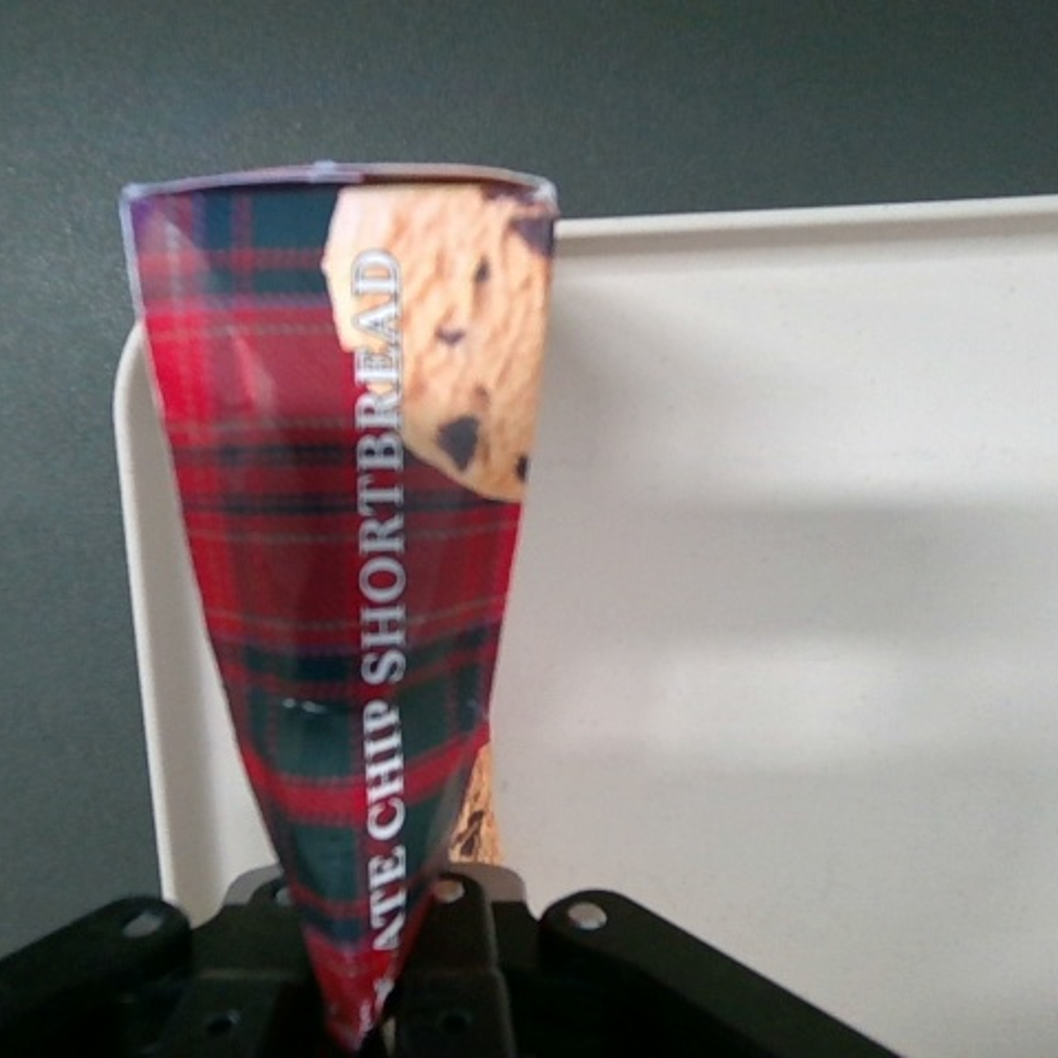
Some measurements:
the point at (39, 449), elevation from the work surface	0 mm
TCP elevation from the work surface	30 mm
